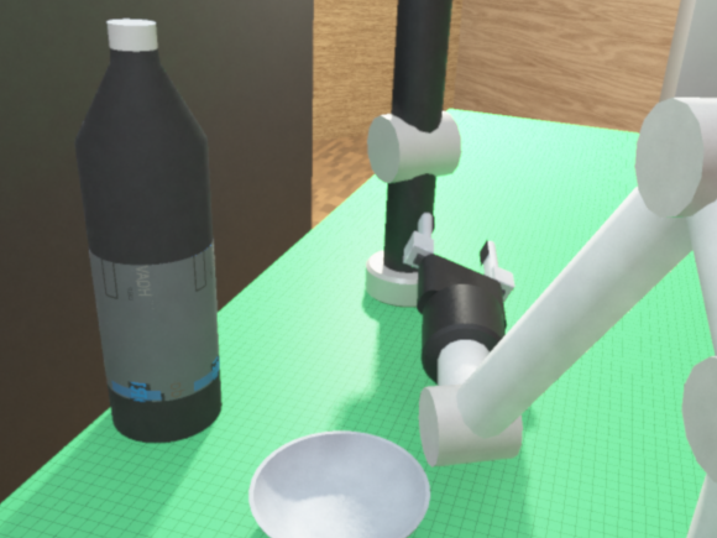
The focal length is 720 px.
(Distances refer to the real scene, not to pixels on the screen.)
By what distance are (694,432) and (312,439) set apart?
0.303 meters

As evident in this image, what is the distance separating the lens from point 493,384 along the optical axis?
0.451 m

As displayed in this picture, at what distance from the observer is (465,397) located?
47.8 centimetres

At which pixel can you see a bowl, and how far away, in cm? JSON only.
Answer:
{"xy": [339, 496], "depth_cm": 52.2}

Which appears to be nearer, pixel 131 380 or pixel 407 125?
pixel 131 380

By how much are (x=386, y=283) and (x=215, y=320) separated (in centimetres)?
25.3

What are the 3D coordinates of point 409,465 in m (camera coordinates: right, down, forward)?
(0.038, 0.144, 0.523)

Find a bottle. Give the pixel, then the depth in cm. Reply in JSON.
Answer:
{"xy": [150, 244], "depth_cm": 50.6}

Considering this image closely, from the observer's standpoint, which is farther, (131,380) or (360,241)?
(360,241)

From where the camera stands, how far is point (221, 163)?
1452mm

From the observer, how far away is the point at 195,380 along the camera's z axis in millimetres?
568

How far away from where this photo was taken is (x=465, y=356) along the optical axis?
540mm

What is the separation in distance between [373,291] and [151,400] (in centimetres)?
30.8

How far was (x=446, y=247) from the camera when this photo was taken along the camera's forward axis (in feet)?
3.116

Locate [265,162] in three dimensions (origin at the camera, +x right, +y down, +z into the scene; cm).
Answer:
(-20.9, -24.0, 163.5)

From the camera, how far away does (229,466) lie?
21.83 inches

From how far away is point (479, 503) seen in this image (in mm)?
522

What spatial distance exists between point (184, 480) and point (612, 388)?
389 mm
